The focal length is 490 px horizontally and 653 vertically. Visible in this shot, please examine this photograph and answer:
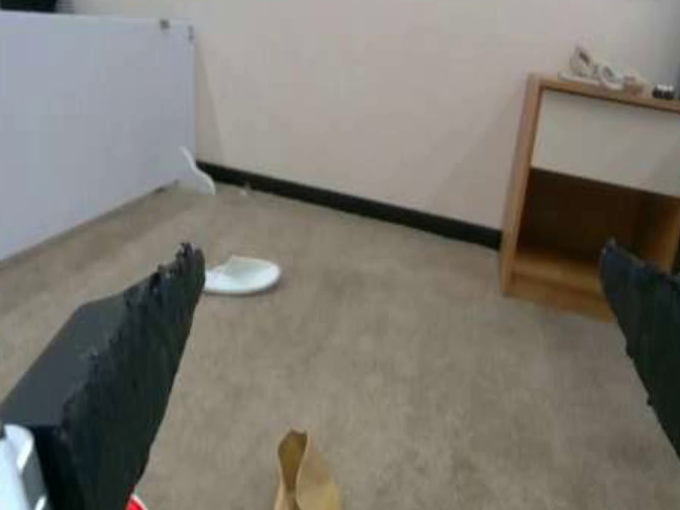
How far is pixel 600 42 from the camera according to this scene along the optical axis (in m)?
1.40

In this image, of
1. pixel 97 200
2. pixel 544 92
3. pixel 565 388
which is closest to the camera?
pixel 565 388

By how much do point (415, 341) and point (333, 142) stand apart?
0.75m

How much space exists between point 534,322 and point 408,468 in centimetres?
59.6

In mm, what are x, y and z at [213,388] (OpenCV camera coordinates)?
(-224, 178, 880)

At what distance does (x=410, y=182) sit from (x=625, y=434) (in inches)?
35.82

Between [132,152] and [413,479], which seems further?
[132,152]

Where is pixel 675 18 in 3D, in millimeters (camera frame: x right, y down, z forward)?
(953, -504, 1333)

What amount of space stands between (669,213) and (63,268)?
4.881ft

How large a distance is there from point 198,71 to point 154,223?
1.727 ft

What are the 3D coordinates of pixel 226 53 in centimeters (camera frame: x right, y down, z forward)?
(-38.6, -52.1, 171.1)

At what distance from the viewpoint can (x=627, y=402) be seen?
38.26 inches

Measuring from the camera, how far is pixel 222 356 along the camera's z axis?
961mm

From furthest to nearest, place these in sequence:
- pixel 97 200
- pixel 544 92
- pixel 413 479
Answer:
pixel 97 200
pixel 544 92
pixel 413 479

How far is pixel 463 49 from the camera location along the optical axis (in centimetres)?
150.0

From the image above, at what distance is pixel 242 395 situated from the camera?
2.866ft

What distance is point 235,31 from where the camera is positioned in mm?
1686

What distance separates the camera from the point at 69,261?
1.21 m

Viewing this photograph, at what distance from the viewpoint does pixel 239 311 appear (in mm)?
1107

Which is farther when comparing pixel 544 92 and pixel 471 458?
pixel 544 92

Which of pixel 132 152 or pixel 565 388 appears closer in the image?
pixel 565 388

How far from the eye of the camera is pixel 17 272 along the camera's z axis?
113.3cm

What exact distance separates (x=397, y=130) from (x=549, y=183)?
49.5 centimetres
